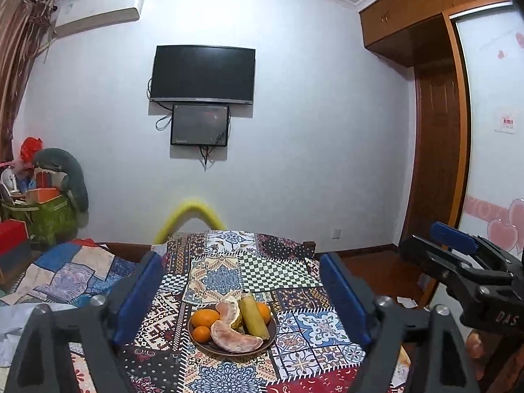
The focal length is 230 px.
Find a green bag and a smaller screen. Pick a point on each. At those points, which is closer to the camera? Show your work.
Green bag: at (50, 216), depth ~ 110.6 cm
Smaller screen: at (200, 125), depth ~ 145.9 cm
Depths: 110.6 < 145.9
Answer: green bag
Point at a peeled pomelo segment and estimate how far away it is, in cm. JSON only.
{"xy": [236, 339], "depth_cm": 36.6}
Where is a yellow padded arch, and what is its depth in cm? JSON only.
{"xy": [192, 216], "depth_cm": 163.9}
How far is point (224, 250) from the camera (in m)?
0.789
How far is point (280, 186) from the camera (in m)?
1.719
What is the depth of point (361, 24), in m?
1.505
